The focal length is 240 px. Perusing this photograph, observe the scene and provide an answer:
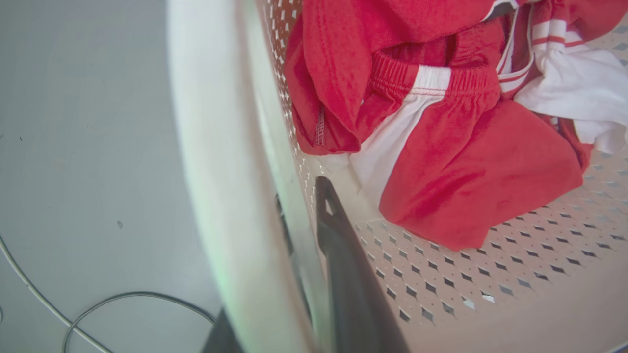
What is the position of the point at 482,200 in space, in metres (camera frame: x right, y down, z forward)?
(0.142, 0.028, 0.199)

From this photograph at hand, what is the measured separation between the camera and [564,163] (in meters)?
0.197

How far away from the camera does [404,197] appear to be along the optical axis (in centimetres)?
19.3

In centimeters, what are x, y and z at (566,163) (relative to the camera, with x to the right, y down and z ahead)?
(21.8, -0.4, 19.6)

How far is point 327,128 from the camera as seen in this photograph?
175mm

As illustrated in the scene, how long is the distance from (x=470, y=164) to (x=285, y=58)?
0.164m

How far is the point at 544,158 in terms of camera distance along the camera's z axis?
0.197 meters

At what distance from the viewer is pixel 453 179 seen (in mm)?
191

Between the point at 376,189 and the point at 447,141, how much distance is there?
65mm

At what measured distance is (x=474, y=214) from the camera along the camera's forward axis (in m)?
0.196

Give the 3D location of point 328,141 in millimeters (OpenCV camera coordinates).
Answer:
(12, -20, 181)

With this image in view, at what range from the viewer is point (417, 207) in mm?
198

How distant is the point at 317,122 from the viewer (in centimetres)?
17.4

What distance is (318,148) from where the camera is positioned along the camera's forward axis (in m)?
0.184
